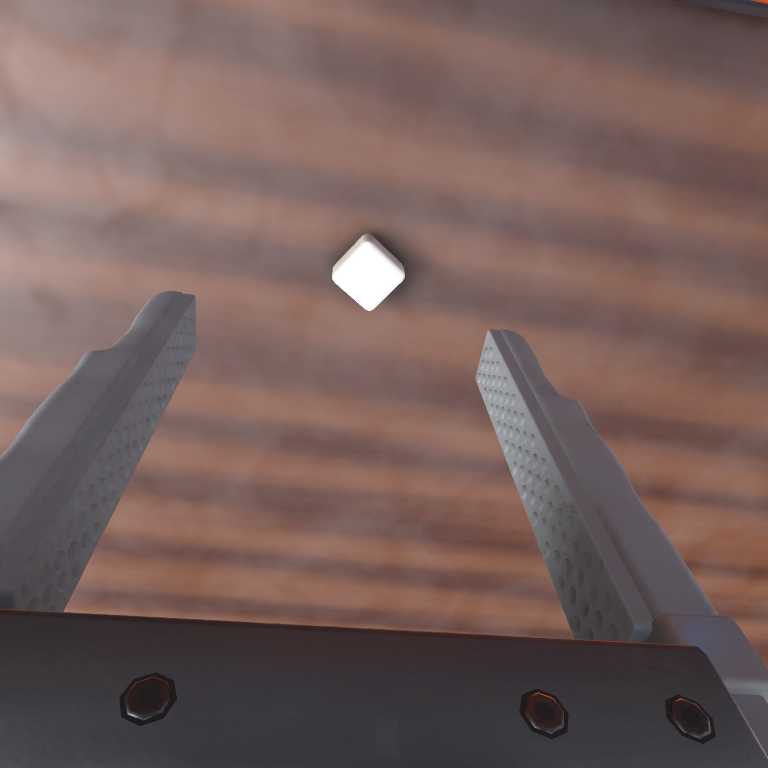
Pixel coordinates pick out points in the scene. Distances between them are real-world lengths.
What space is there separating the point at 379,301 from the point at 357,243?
0.03 meters

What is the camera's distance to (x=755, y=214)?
262 mm

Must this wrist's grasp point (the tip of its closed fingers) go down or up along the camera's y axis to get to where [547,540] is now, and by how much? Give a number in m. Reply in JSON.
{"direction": "down", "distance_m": 0.043}

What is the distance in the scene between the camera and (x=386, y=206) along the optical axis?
25.1 cm

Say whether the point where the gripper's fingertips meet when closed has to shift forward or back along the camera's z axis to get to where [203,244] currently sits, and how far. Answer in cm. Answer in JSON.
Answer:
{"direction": "forward", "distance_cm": 8.8}

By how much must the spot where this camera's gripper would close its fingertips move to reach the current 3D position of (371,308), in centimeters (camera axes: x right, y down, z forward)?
(0.6, -2.0, 9.0)

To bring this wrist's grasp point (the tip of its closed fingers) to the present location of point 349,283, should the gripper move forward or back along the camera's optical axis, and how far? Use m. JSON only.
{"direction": "forward", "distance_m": 0.084}

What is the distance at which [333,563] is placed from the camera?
0.36 m

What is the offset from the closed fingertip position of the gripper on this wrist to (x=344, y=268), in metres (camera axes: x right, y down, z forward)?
(-0.005, -0.036, 0.081)

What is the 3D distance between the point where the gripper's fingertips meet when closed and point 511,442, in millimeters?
57

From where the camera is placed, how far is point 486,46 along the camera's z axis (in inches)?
8.80

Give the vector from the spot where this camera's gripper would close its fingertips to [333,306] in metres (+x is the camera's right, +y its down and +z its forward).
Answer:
(-0.012, -0.023, 0.106)

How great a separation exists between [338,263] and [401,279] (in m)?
0.03

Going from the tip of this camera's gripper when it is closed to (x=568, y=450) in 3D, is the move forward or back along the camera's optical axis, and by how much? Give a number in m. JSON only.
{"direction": "back", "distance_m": 0.051}

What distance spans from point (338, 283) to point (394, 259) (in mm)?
27

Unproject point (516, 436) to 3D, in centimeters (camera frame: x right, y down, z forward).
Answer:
(3.0, 1.2, 13.4)

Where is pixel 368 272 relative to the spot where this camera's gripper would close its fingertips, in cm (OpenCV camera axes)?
(0.5, -3.4, 8.2)

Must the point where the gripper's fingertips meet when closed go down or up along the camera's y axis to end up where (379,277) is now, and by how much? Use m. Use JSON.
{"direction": "up", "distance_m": 0.032}

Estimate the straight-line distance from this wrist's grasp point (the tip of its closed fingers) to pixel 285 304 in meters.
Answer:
0.11

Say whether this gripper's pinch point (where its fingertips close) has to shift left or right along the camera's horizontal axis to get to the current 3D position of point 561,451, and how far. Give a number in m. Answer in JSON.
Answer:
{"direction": "right", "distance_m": 0.047}
